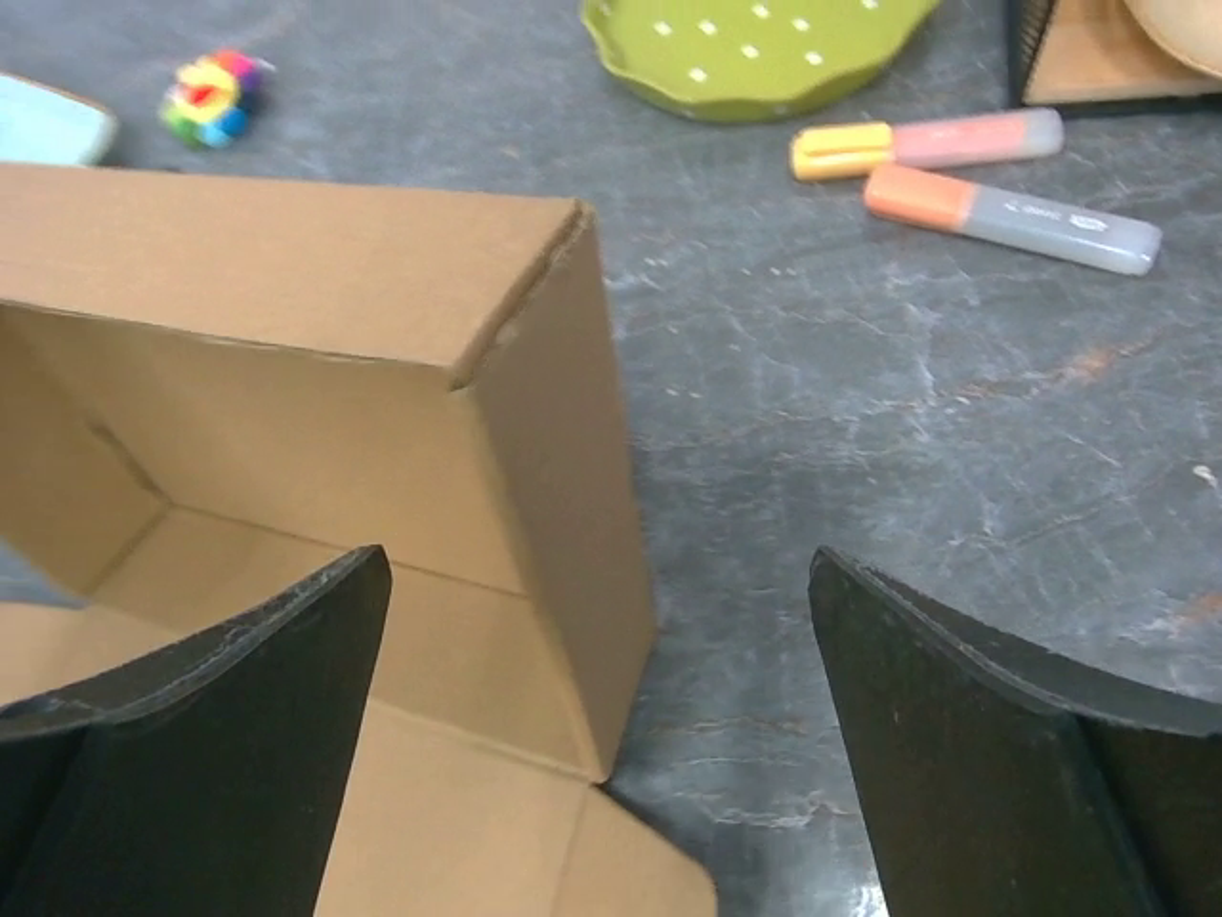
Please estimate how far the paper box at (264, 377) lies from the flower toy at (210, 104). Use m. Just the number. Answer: 0.333
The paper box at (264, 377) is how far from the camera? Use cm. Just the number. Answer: 25.5
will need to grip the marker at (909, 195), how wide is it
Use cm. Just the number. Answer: 2.2
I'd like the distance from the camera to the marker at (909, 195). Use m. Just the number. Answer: 0.330
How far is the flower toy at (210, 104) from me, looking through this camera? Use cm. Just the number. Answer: 47.9
